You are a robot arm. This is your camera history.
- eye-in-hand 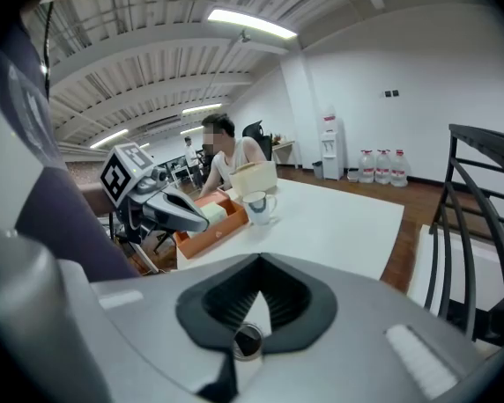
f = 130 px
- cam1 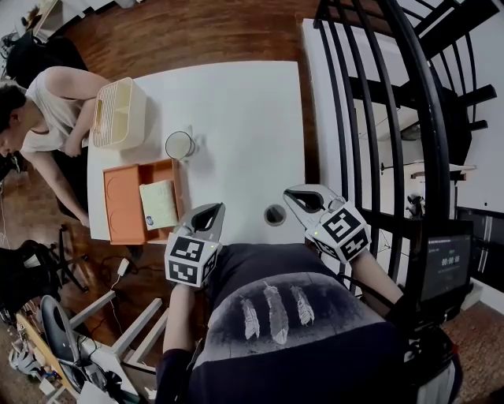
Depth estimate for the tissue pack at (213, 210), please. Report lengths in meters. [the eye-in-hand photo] 0.43 m
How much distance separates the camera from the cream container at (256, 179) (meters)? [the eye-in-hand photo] 0.58 m
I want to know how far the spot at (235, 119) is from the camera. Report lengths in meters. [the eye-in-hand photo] 4.26 m
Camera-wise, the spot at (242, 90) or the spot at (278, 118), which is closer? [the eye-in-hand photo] the spot at (278, 118)
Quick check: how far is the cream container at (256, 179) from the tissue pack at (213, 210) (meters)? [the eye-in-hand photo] 0.24 m
